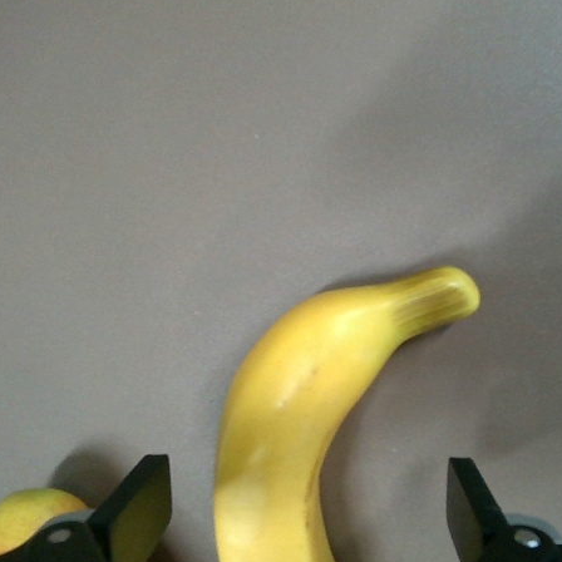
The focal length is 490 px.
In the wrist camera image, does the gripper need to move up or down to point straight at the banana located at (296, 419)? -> Up, in the image.
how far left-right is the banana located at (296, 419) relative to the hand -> Approximately 0.1 inches to the left.
